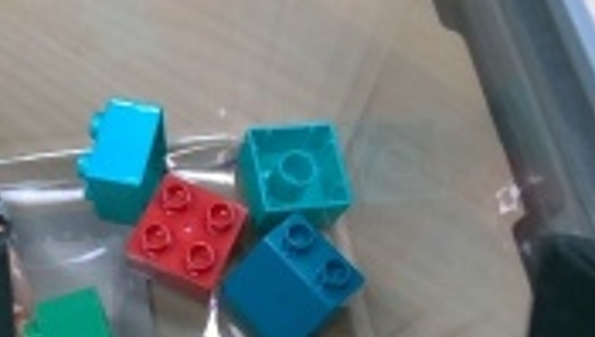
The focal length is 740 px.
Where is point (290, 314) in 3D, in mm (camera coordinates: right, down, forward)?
(-3, 46, 233)

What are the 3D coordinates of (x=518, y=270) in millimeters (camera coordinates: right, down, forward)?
(47, 23, 167)

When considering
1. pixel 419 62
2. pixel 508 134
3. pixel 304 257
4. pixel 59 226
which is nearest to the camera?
pixel 508 134

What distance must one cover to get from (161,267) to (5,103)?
3.50 inches

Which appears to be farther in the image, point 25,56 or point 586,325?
point 25,56

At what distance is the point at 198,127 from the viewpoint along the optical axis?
0.947ft

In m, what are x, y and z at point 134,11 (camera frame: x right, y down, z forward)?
(-0.052, -0.049, 0.234)

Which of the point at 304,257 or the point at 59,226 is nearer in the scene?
the point at 304,257

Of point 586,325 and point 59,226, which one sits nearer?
point 586,325

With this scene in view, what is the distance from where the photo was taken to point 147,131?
245 mm

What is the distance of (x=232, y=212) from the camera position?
0.246 meters

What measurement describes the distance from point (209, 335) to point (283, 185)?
5.7 cm

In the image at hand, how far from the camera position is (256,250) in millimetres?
236

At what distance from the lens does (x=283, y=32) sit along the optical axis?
25.1 centimetres

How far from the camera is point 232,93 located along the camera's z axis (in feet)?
0.927

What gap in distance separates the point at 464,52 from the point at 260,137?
95mm

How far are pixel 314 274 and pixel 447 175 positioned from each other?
58mm

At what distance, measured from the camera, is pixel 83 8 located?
0.230 m

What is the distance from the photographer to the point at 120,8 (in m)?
0.232

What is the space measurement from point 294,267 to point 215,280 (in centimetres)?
2.7

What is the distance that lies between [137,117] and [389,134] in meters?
0.083

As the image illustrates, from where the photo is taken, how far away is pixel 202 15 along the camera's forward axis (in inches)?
9.50

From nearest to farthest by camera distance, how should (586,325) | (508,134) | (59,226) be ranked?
1. (586,325)
2. (508,134)
3. (59,226)
